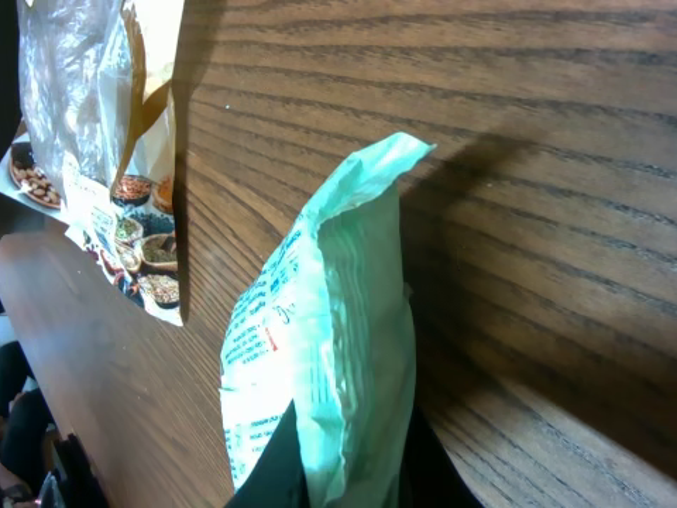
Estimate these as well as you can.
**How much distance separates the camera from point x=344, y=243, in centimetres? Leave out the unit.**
7.6

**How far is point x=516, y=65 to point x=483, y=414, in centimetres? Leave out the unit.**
7.7

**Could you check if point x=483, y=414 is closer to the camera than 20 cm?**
Yep.

